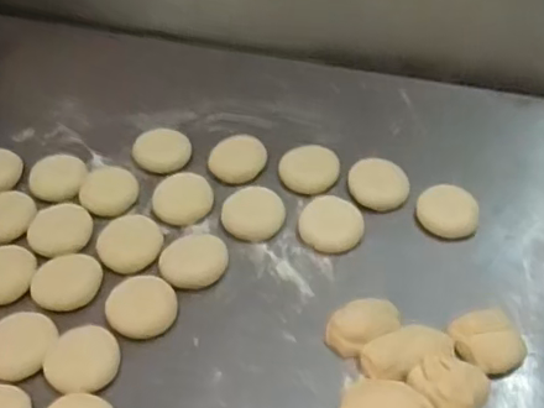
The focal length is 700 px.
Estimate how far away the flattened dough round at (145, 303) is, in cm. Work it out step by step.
Edge pixels: (104, 308), (178, 308)
Real span ≈ 7.1 cm
Apparent span = 178 - 104 = 74 px
Distance from the camera = focal length * real span / apparent span = 700 * 7.1 / 74 = 67.2 cm
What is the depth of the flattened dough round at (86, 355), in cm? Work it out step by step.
Edge pixels: (43, 359), (121, 359)
Real span ≈ 7.0 cm
Apparent span = 121 - 43 = 78 px
Distance from the camera = focal length * real span / apparent span = 700 * 7.0 / 78 = 62.8 cm
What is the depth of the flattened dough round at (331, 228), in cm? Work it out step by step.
Edge pixels: (297, 224), (365, 224)
Real span ≈ 7.1 cm
Apparent span = 365 - 297 = 68 px
Distance from the camera = focal length * real span / apparent span = 700 * 7.1 / 68 = 73.1 cm
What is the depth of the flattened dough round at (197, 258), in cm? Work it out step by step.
Edge pixels: (157, 262), (228, 262)
Real span ≈ 7.2 cm
Apparent span = 228 - 157 = 71 px
Distance from the camera = focal length * real span / apparent span = 700 * 7.2 / 71 = 71.0 cm
